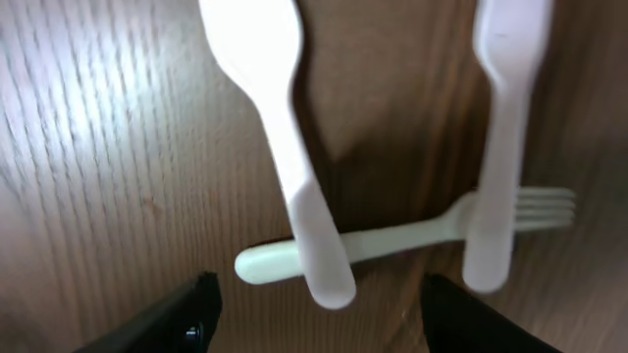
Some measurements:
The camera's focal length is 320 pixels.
For pointing at the white spoon at [253, 32], the required shift in the wrist image is up.
In the left-right direction, the white spoon at [253, 32] is displaced from the claw by 22 mm to the left.
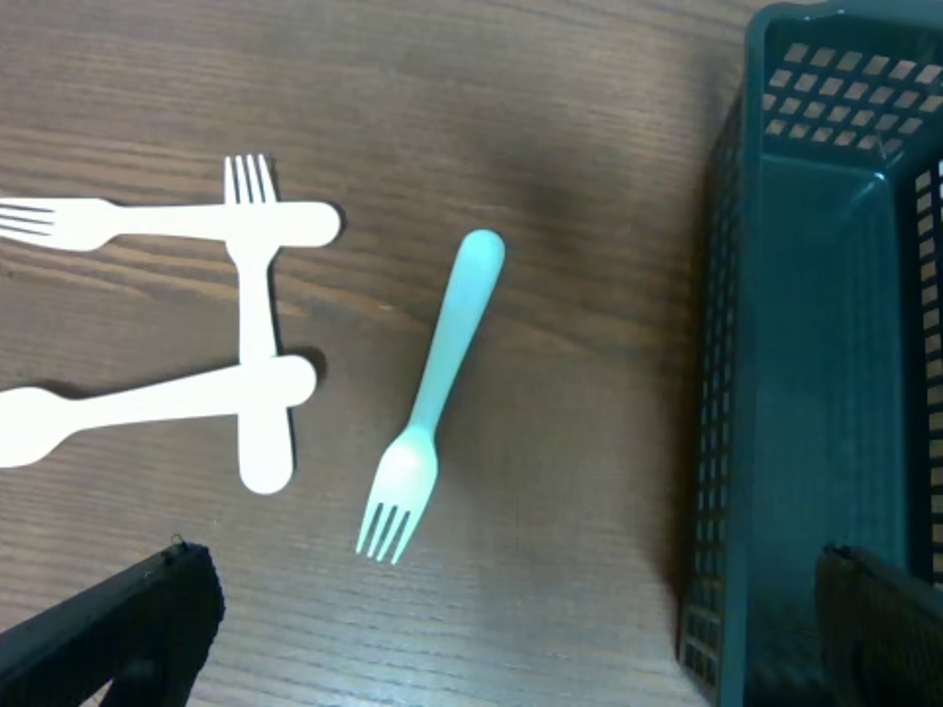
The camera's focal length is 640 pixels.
In the left-right direction, the white plastic fork at [65, 224] is displaced from the claw by 212 mm to the left.
